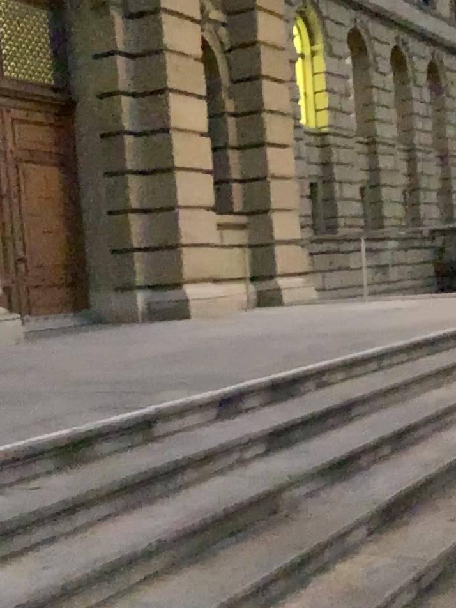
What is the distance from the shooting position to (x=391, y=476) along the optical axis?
441 centimetres

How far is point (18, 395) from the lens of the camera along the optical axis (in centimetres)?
473

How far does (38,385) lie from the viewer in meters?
4.92

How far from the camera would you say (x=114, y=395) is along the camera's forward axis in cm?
469

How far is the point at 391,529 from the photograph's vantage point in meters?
4.18

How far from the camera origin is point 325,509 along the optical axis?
404cm

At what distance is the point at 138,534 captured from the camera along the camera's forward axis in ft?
11.4
